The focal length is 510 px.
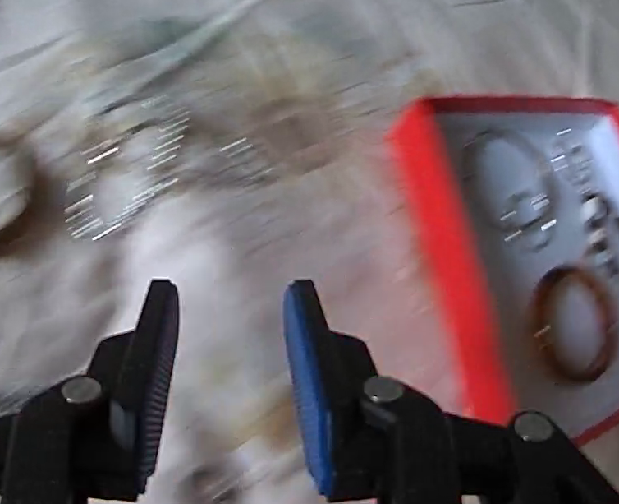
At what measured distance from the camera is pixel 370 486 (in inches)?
3.01

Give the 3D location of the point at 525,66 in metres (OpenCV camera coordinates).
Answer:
(0.176, -0.138, 0.356)

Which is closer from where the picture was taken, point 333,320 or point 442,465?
point 442,465

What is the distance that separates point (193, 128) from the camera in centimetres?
26.1

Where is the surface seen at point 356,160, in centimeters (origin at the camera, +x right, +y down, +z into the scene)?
(2.7, -5.1, 28.6)

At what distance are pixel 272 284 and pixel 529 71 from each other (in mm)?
271

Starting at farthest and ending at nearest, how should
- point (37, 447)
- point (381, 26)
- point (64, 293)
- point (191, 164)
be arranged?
point (381, 26), point (191, 164), point (64, 293), point (37, 447)

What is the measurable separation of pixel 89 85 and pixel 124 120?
0.03 m

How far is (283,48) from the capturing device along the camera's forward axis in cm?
30.2

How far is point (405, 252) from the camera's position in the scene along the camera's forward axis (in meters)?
0.28

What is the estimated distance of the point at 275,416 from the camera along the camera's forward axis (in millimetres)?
227

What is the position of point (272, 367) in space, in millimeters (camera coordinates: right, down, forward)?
(-16, 54, 231)

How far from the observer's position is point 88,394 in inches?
3.01

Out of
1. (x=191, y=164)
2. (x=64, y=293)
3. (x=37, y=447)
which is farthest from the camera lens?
(x=191, y=164)

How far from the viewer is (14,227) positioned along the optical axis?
22.3 cm

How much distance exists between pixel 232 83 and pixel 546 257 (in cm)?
22.6

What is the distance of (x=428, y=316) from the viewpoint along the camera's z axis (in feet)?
0.88

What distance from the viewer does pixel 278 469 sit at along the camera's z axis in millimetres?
221

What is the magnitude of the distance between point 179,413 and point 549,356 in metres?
0.21

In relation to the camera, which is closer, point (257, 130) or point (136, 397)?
point (136, 397)

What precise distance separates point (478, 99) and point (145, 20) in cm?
21.5

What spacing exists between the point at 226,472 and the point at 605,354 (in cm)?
24.2

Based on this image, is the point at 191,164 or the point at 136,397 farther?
the point at 191,164
